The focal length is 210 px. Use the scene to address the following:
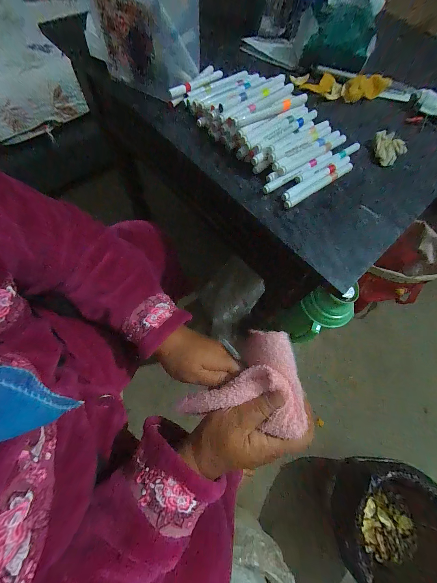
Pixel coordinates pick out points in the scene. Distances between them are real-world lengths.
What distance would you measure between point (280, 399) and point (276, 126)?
0.358m

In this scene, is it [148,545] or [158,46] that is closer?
[148,545]

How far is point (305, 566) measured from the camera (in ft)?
1.796

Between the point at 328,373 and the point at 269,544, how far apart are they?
0.530m

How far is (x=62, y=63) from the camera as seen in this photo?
736mm

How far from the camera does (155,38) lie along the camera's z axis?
1.015ft

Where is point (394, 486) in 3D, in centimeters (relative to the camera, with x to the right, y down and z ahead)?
(47.6, 52.9, 58.1)

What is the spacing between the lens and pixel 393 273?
695mm

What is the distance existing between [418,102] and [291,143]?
30.4 centimetres

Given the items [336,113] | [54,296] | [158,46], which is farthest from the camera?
[336,113]

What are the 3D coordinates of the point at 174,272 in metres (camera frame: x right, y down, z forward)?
(-0.140, -0.059, 0.676)

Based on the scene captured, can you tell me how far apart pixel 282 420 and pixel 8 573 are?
8.44 inches

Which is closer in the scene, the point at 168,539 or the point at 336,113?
the point at 168,539

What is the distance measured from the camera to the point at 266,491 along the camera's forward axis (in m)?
0.638

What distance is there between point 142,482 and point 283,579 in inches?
17.73

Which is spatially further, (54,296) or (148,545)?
(54,296)

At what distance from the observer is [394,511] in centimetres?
56.0

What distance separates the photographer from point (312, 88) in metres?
0.418

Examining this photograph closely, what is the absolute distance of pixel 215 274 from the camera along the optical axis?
2.162 ft

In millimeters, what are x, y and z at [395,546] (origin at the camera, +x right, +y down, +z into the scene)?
(437, 629, 529)

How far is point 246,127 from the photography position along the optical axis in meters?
0.296

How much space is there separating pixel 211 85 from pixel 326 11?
26.9cm

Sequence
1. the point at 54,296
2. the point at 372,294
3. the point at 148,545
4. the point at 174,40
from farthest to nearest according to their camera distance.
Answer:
the point at 372,294 > the point at 174,40 > the point at 54,296 > the point at 148,545
